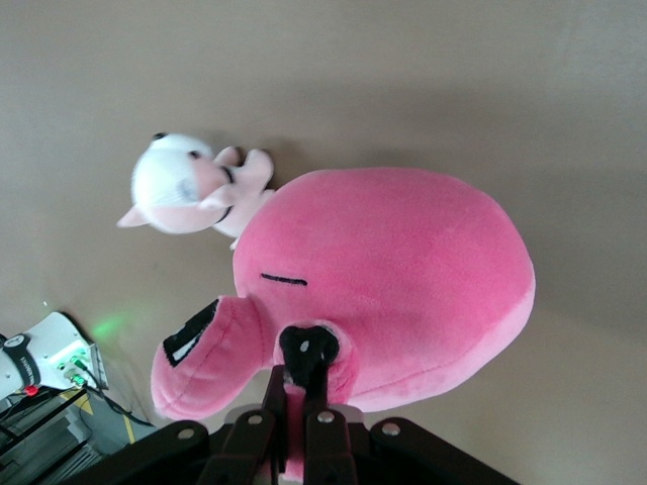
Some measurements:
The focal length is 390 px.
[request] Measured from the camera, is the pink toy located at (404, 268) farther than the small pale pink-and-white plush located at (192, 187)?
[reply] No
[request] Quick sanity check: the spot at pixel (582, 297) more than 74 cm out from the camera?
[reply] No
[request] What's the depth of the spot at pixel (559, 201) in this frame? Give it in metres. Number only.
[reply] 0.384
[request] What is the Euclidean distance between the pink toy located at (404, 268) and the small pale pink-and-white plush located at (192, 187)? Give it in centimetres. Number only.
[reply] 29.4
